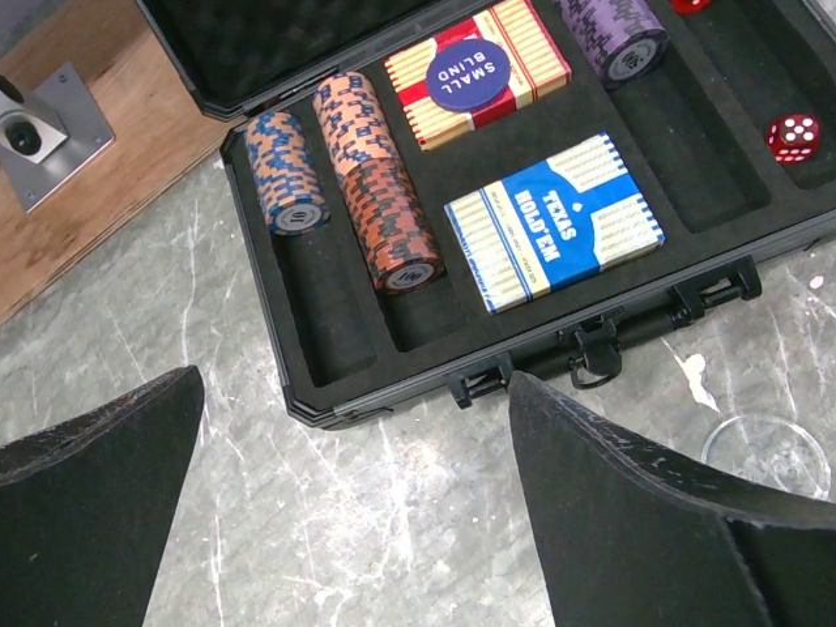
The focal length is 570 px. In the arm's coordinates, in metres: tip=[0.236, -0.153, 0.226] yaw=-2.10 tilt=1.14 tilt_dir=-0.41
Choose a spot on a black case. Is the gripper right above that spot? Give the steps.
Black case: pixel (759, 64)
Where the gripper would land: (454, 425)
Offset right in the picture: about 0.178 m
Offset up in the picture: about 0.190 m
Picture right, in the arm's axes = (cos(yaw), sin(yaw)) = (cos(-2.10), sin(-2.10)) = (-0.505, -0.863)
Picture up, in the arm's axes = (-sin(yaw), cos(yaw)) = (0.863, -0.505)
Move = offset right * picture right + offset up * picture up = 0.178 * (-0.505, -0.863) + 0.190 * (0.863, -0.505) = (0.074, -0.250) m
Goal = tip + move = (0.236, -0.153) + (0.074, -0.250) = (0.310, -0.403) m
Length of the move = sqrt(0.074^2 + (-0.250)^2) = 0.261 m
Lined up (within 0.02 m)? 0.261 >= 0.02, so no
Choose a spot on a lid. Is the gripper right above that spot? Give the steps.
Lid: pixel (252, 48)
Where the gripper would land: (454, 425)
Offset right in the picture: about -0.119 m
Offset up in the picture: about 0.242 m
Picture right, in the arm's axes = (cos(yaw), sin(yaw)) = (cos(-2.10), sin(-2.10)) = (-0.505, -0.863)
Picture up, in the arm's axes = (-sin(yaw), cos(yaw)) = (0.863, -0.505)
Move = offset right * picture right + offset up * picture up = -0.119 * (-0.505, -0.863) + 0.242 * (0.863, -0.505) = (0.269, -0.020) m
Goal = tip + move = (0.236, -0.153) + (0.269, -0.020) = (0.505, -0.173) m
Length of the move = sqrt(0.269^2 + (-0.020)^2) = 0.270 m
Lined up (within 0.02 m)? 0.270 >= 0.02, so no
